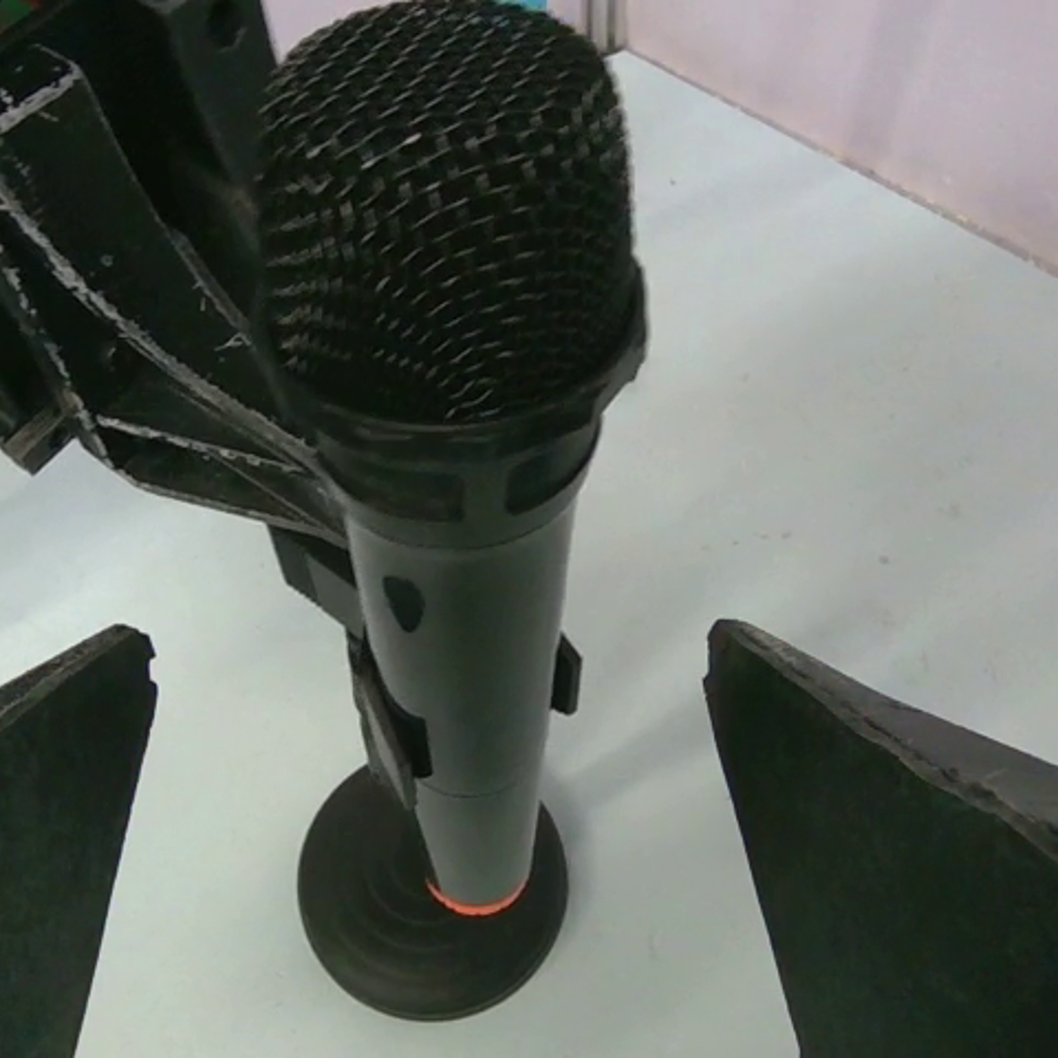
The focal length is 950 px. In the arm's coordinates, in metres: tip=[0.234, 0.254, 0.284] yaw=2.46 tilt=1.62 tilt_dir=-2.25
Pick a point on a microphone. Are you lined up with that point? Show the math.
Microphone: pixel (452, 281)
Going straight down, the gripper lands at: (436, 686)
Offset right in the image ≈ 0.010 m
Offset up in the image ≈ -0.003 m
Image right, in the arm's axes = (cos(yaw), sin(yaw)) = (cos(2.46), sin(2.46)) = (-0.777, 0.630)
Image up, in the arm's axes = (-sin(yaw), cos(yaw)) = (-0.630, -0.777)
Move = offset right × image right + offset up × image up = 0.010 × (-0.777, 0.630) + (-0.003) × (-0.630, -0.777) = (-0.006, 0.009) m
New position = tip + move = (0.234, 0.254) + (-0.006, 0.009) = (0.228, 0.263) m
Length of the move = √((-0.006)² + 0.009²) = 0.011 m
Lined up (within 0.02 m)? 0.011 < 0.02, so yes
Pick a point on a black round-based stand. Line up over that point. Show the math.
Black round-based stand: pixel (419, 959)
Going straight down, the gripper lands at: (436, 686)
Offset right in the image ≈ -0.035 m
Offset up in the image ≈ 0.035 m (measured parallel to the ground, though from here the point appears below the landing spot)
Image right, in the arm's axes = (cos(yaw), sin(yaw)) = (cos(2.46), sin(2.46)) = (-0.777, 0.630)
Image up, in the arm's axes = (-sin(yaw), cos(yaw)) = (-0.630, -0.777)
Move = offset right × image right + offset up × image up = -0.035 × (-0.777, 0.630) + 0.035 × (-0.630, -0.777) = (0.005, -0.049) m
New position = tip + move = (0.234, 0.254) + (0.005, -0.049) = (0.239, 0.205) m
Length of the move = √(0.005² + (-0.049)²) = 0.049 m
Lined up to begin with (within 0.02 m)? 0.049 ≥ 0.02, so no
